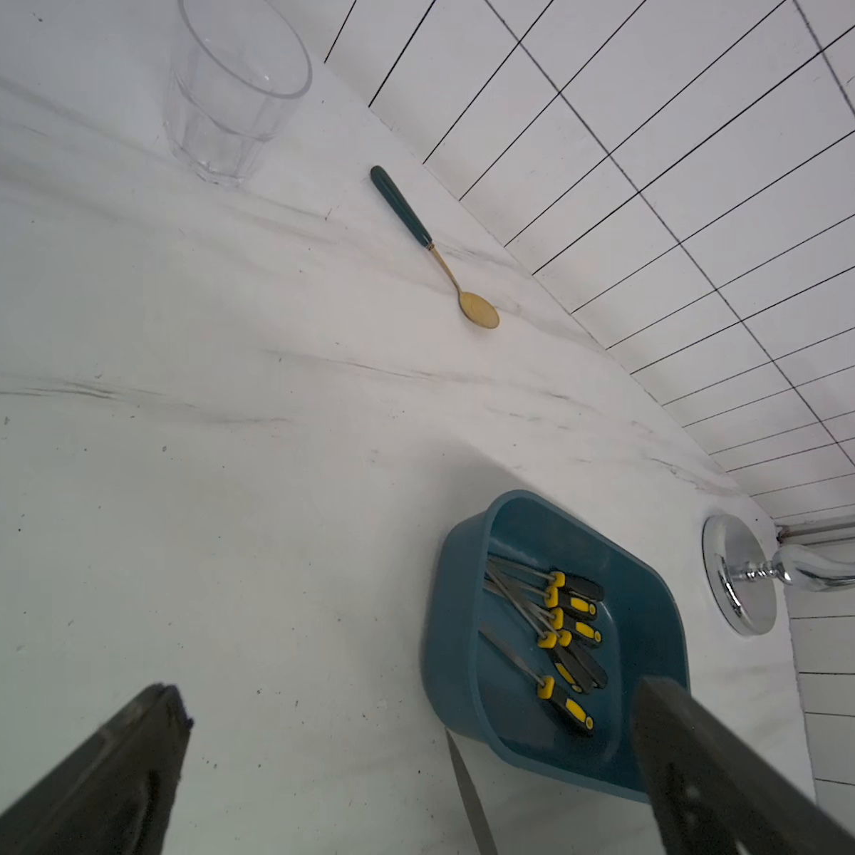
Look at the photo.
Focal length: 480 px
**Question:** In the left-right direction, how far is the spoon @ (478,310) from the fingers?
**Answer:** Maybe 3.4in to the right.

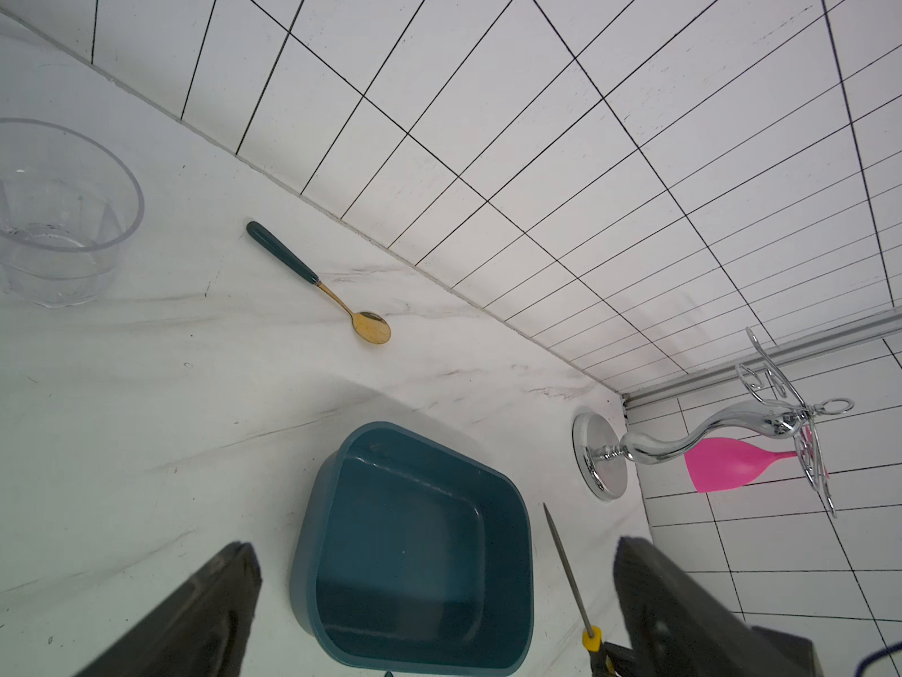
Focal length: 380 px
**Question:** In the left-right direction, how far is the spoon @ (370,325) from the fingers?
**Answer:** Maybe 2.5in to the left.

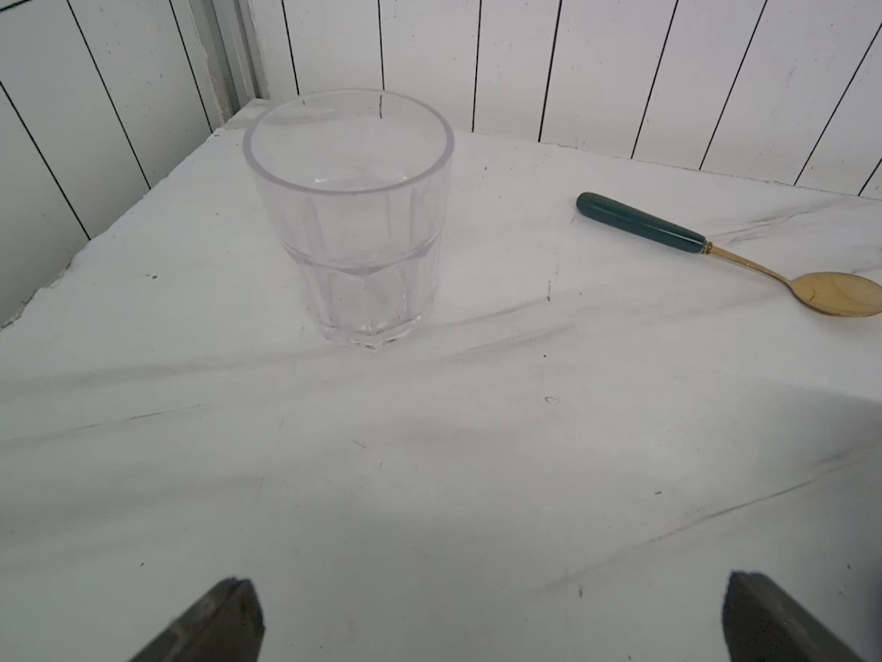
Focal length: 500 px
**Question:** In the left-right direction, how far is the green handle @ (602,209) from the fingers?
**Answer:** Maybe 3.3in to the right.

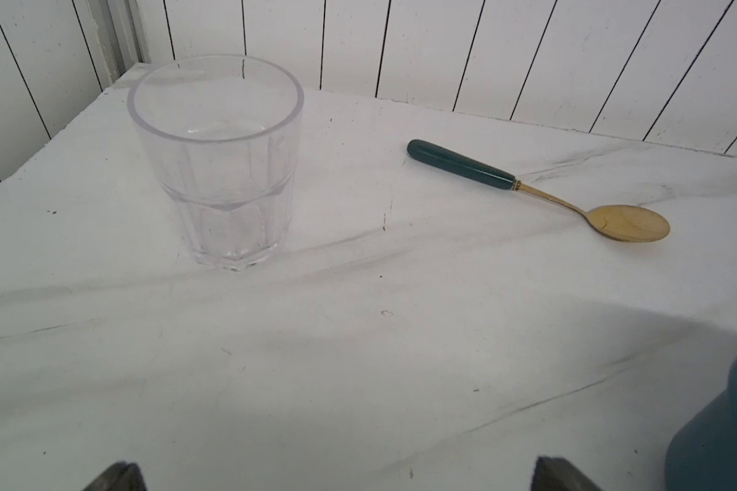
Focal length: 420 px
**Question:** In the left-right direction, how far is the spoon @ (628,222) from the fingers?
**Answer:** Maybe 8.3in to the right.

